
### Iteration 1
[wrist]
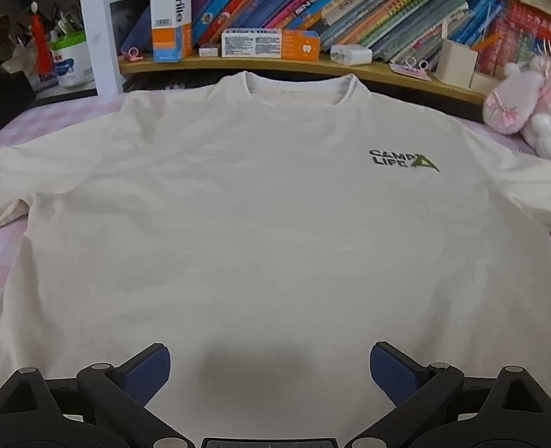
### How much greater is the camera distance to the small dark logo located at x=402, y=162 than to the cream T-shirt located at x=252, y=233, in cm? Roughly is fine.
9 centimetres.


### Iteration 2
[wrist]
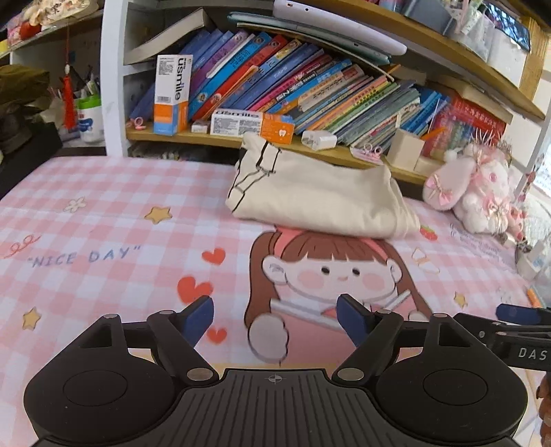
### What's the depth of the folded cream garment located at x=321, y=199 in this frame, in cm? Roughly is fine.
30 centimetres.

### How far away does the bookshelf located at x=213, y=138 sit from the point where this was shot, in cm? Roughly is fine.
40 centimetres.

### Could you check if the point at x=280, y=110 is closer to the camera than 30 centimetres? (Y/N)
N.

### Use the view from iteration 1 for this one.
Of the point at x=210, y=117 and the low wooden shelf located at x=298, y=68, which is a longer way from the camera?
The low wooden shelf located at x=298, y=68.

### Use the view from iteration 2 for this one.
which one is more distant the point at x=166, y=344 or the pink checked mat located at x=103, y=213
The pink checked mat located at x=103, y=213.

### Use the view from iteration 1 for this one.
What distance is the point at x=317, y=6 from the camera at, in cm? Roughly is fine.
45 centimetres.

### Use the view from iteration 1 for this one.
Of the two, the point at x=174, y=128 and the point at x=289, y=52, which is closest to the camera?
The point at x=174, y=128.

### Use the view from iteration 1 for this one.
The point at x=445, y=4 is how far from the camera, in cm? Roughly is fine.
42 centimetres.

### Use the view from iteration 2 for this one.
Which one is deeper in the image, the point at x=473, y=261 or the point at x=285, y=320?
The point at x=473, y=261.

